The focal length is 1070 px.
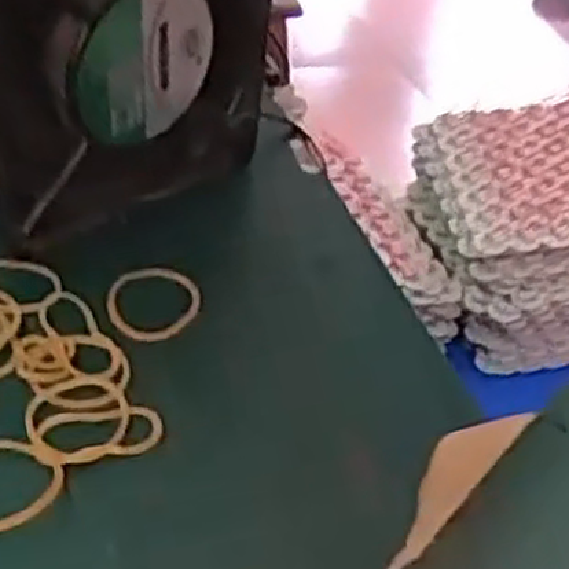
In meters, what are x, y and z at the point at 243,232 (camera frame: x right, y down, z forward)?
(-0.016, -0.020, 0.410)

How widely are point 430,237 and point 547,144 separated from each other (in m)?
0.152

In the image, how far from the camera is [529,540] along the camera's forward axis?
139 millimetres

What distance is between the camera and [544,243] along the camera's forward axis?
102.5 centimetres

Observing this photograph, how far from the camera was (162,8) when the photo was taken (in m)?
0.358

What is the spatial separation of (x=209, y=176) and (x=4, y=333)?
12.3 cm

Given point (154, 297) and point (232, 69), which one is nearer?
point (154, 297)

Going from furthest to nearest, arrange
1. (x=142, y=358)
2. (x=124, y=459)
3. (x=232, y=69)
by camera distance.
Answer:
(x=232, y=69) → (x=142, y=358) → (x=124, y=459)

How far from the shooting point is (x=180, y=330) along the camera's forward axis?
13.99 inches

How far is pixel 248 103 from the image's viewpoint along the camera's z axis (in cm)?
42.3

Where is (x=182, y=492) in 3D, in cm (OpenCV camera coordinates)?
(-2.9, 5.8, 29.9)

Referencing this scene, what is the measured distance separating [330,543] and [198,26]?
18.6 centimetres

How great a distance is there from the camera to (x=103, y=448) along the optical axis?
1.000 feet

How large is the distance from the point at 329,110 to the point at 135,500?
265.8 cm

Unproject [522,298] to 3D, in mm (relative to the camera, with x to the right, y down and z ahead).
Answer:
(225, 14, 1027)

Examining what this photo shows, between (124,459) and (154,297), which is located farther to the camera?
(154,297)

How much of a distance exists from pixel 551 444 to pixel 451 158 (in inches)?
38.78

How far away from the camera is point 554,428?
0.482ft

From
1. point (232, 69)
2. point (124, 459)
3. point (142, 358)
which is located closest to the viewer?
point (124, 459)

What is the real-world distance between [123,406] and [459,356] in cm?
81.6

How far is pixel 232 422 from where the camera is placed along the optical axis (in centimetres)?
32.7

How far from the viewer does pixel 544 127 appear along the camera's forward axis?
113.6 centimetres

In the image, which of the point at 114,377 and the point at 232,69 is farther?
the point at 232,69
